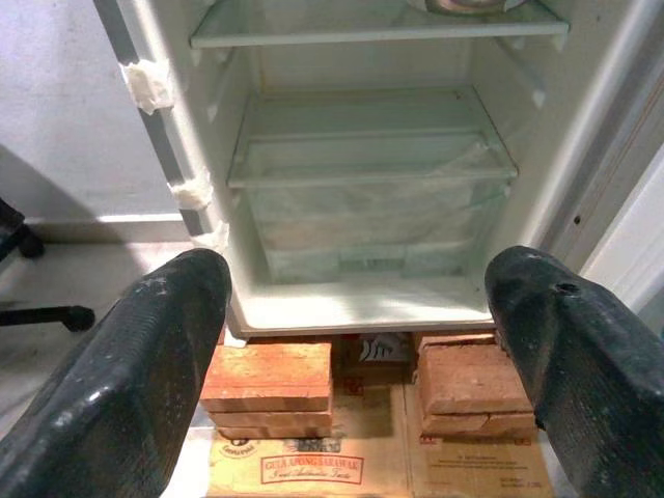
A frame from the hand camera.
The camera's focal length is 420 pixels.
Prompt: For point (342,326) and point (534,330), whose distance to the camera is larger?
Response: point (342,326)

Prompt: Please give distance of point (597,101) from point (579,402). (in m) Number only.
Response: 0.408

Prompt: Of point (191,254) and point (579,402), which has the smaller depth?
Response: point (579,402)

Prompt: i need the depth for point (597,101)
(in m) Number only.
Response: 0.384

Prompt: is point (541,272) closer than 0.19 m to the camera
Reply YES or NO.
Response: YES

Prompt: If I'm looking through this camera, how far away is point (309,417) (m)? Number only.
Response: 0.706

